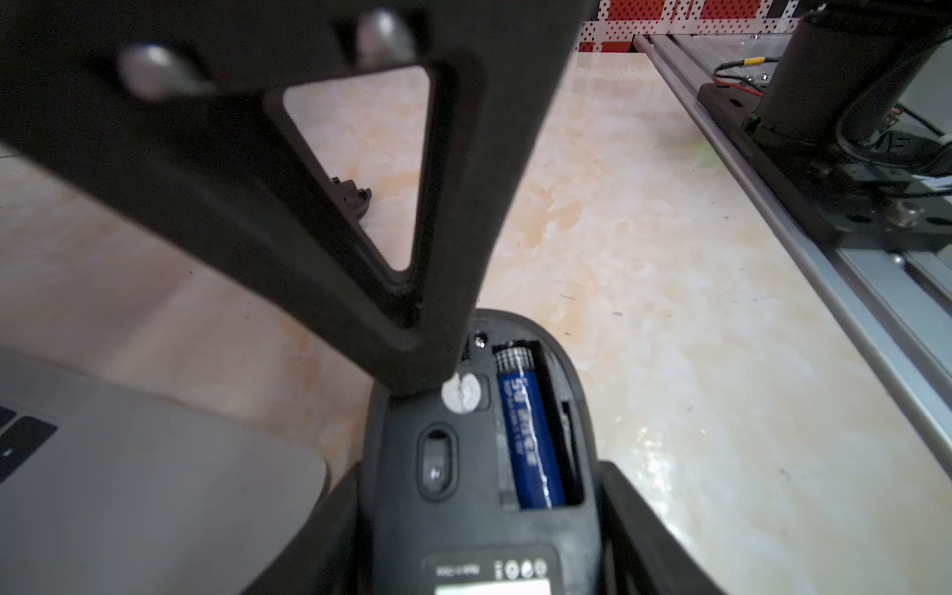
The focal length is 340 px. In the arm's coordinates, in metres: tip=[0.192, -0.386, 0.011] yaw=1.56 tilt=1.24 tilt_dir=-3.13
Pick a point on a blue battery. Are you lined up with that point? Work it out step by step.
Blue battery: at (525, 439)
Going straight down, the gripper lands at: (481, 483)
Offset right in the picture ≈ 0.011 m
Offset up in the picture ≈ 0.002 m
Picture right, in the arm's axes = (cos(yaw), sin(yaw)) = (cos(1.56), sin(1.56)) = (0.011, 1.000)
Picture up, in the arm's axes = (-sin(yaw), cos(yaw)) = (-1.000, 0.011)
Move = offset right · picture right + offset up · picture up = 0.011 · (0.011, 1.000) + 0.002 · (-1.000, 0.011) = (-0.002, 0.011) m
Target = tip + move = (0.192, -0.386) + (-0.002, 0.011) = (0.190, -0.375) m
Length of the move = √((-0.002)² + 0.011²) = 0.011 m
Lined up (within 0.02 m)? 0.011 < 0.02, so yes
